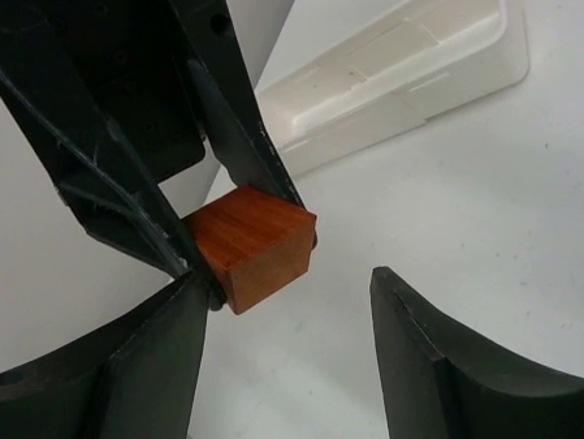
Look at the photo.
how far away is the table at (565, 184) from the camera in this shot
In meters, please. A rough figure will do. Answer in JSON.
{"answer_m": 0.34}
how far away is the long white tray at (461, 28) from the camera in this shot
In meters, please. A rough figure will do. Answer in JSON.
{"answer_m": 0.44}
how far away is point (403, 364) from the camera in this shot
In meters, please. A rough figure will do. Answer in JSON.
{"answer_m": 0.09}
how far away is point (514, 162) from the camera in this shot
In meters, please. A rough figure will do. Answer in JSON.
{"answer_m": 0.37}
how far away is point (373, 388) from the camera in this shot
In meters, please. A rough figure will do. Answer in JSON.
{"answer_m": 0.40}
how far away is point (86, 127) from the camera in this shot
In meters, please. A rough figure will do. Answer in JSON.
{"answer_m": 0.15}
